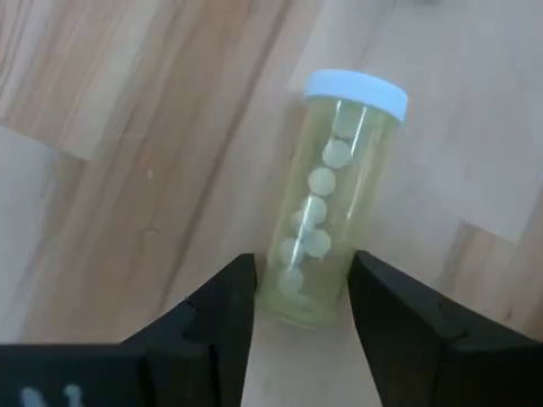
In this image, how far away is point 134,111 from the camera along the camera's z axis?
0.324 feet

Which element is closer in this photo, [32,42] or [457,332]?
[457,332]

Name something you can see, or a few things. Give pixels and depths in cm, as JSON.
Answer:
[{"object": "pale yellow medicine bottle", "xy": [335, 192], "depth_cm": 9.7}]

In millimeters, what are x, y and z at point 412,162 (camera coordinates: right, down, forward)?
(41, -12, 108)

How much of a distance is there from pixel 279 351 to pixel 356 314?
2.7cm

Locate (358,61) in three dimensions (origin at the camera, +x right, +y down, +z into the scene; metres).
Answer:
(0.025, -0.040, 0.105)

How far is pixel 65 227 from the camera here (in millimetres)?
98

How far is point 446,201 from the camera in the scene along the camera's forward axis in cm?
11.0

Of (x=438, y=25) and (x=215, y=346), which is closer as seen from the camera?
(x=215, y=346)

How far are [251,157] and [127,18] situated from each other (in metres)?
0.050

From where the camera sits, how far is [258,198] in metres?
0.104

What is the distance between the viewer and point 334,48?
0.104m

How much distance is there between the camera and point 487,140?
11.0 centimetres

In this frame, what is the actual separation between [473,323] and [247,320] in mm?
50

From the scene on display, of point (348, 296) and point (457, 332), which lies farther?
point (348, 296)

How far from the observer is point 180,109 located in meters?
0.100

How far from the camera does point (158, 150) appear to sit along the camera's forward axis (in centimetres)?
10.0

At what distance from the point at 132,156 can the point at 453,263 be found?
98 mm
